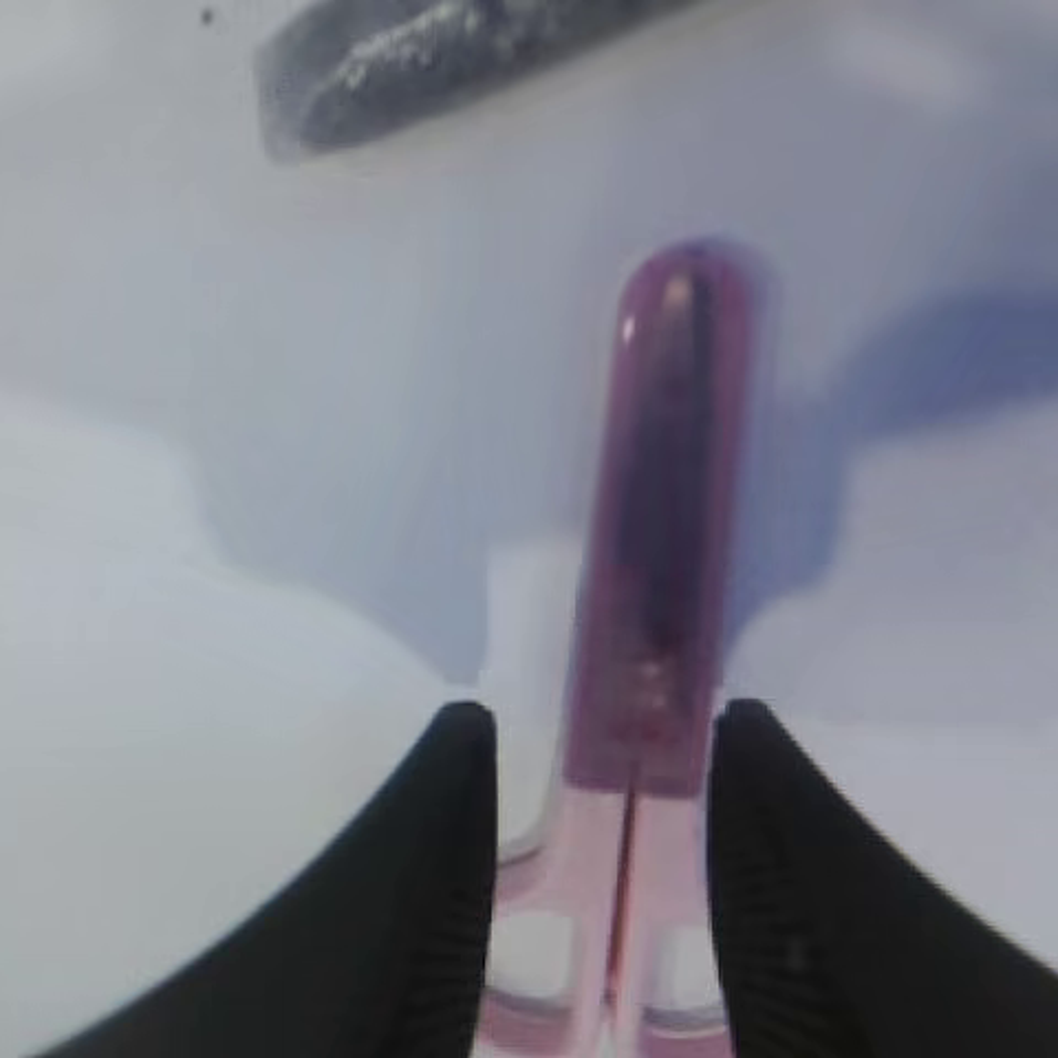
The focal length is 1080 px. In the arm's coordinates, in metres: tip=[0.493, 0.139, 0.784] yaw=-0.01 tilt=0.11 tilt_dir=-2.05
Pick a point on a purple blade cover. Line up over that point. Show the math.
Purple blade cover: pixel (660, 486)
Spot straight below the gripper: (608, 682)
Offset right in the image: about 0.006 m
Offset up in the image: about 0.027 m
Image right, in the arm's axes = (cos(yaw), sin(yaw)) = (cos(-0.01), sin(-0.01)) = (1.000, -0.010)
Image up, in the arm's axes = (-sin(yaw), cos(yaw)) = (0.010, 1.000)
Move = offset right * image right + offset up * image up = 0.006 * (1.000, -0.010) + 0.027 * (0.010, 1.000) = (0.006, 0.027) m
Target = tip + move = (0.493, 0.139) + (0.006, 0.027) = (0.499, 0.166) m
Distance to move = sqrt(0.006^2 + 0.027^2) = 0.028 m
Lined up already (within 0.02 m)? 0.028 >= 0.02, so no
